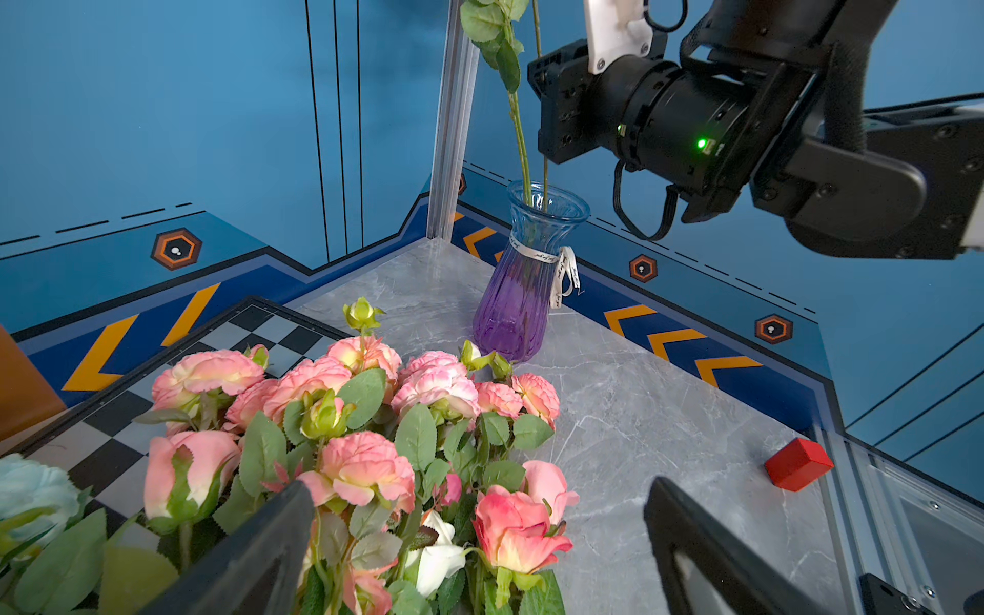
<question>Give the white rose's coordinates in the camera frame, in cm, with axes x right, y down, z forward.</question>
<answer>(-3.3, 17.7, 25.2)</answer>
<question>The vase's position minus the fingertip position, in camera axes x right, y down, z forward, units of cm: what is it?</question>
<answer>(5.4, -8.1, 33.3)</answer>
